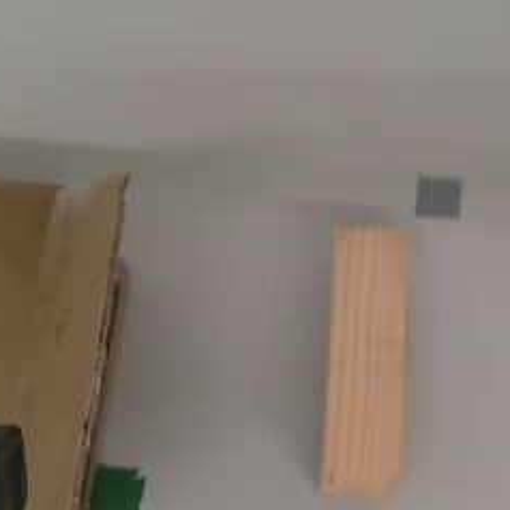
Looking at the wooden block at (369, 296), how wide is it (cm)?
3.4 centimeters or so.
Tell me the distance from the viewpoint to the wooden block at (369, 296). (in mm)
Somewhere near 393 millimeters.
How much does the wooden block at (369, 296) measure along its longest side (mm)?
Best guess, 125 millimeters.
